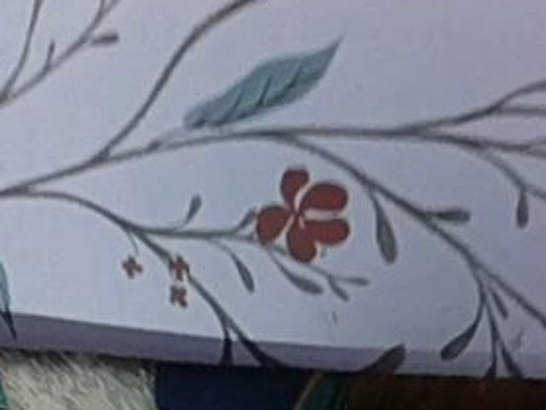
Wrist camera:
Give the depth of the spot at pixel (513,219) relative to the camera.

100 millimeters.

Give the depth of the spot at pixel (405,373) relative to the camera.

108 millimeters.

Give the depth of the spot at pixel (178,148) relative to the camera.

119 millimeters.

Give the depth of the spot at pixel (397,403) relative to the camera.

102 millimeters.

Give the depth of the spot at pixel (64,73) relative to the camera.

126 millimeters.

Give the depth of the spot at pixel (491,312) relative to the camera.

102 millimeters.

